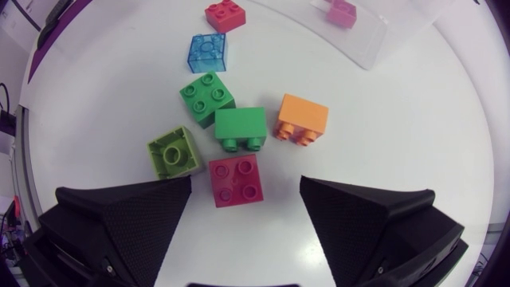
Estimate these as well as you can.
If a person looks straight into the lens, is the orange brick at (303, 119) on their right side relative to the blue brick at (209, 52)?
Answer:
no
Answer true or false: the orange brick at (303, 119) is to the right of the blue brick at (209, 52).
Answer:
true
